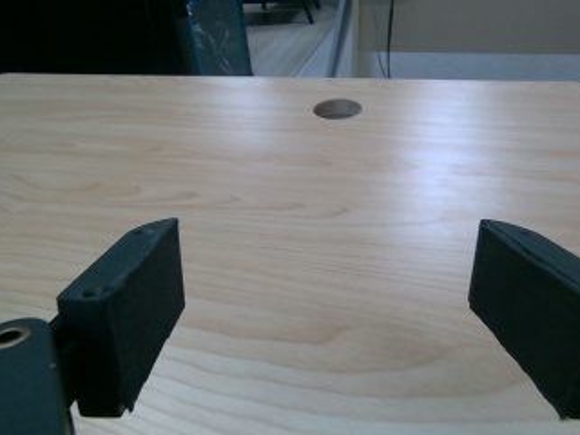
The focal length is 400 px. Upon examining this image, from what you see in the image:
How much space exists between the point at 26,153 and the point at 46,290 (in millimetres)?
213

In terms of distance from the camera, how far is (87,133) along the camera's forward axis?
0.415 m

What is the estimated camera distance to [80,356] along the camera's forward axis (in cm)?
6.6

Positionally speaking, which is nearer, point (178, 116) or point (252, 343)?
point (252, 343)

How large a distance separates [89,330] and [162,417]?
13.5 centimetres

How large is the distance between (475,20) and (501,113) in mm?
1162

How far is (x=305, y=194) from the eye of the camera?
0.973 ft

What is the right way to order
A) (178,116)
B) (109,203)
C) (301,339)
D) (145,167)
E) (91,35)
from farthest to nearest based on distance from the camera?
(91,35) > (178,116) > (145,167) > (109,203) > (301,339)

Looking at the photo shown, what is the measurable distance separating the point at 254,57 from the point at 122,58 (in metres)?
1.363

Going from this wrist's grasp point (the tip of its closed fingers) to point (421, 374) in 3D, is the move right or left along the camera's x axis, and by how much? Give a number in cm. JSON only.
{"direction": "right", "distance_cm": 5.1}

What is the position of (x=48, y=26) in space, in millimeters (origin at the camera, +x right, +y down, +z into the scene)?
(-822, -651, 1339)

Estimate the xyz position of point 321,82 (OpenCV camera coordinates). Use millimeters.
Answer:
(38, -159, 462)

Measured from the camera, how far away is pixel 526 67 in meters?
1.806

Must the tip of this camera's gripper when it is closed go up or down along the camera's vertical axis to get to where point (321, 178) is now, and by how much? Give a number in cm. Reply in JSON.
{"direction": "up", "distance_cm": 3.7}

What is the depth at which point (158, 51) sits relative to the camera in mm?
1352

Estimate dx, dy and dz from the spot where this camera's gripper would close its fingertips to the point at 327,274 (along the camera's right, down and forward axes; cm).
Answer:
(1.2, 2.7, 12.2)

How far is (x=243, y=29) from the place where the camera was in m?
1.933

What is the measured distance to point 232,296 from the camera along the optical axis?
22.7cm

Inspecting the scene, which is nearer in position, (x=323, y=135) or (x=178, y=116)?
(x=323, y=135)

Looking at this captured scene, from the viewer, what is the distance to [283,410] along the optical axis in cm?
17.5

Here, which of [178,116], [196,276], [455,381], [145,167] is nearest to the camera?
[455,381]

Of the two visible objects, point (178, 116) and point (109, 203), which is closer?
point (109, 203)

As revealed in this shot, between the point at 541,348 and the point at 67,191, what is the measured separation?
1.145 ft

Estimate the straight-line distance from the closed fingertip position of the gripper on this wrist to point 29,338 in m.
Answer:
0.073

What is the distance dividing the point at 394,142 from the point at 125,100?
0.325 metres

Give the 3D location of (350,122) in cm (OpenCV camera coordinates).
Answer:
(5.9, -9.2, 37.9)

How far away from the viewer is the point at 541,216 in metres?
0.255
